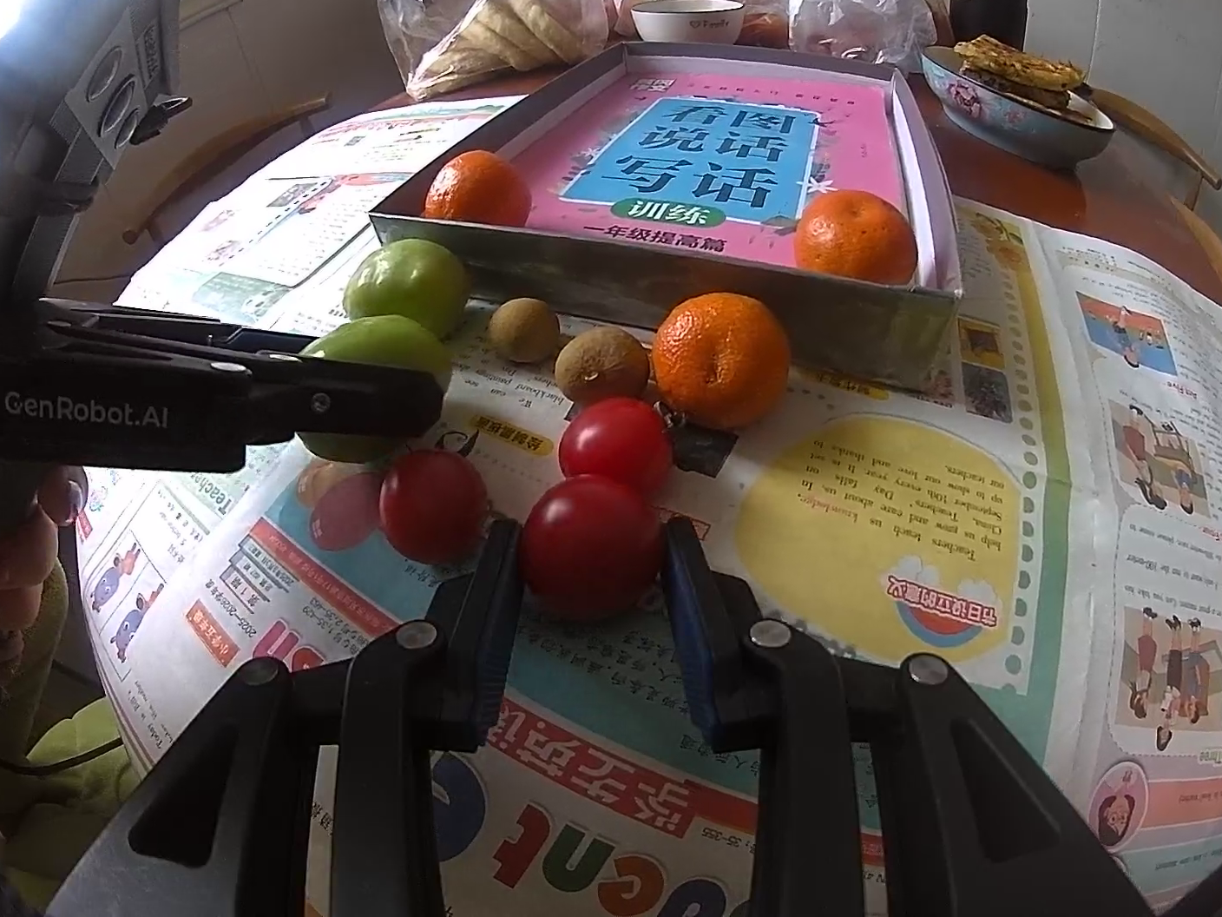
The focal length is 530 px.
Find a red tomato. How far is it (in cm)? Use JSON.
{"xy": [589, 546], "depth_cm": 10.4}
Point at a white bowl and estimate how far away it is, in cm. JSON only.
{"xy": [661, 21], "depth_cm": 40.5}
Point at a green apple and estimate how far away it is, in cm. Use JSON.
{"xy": [416, 280], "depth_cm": 17.3}
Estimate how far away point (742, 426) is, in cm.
15.6
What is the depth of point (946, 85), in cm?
28.7
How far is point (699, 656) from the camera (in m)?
0.076
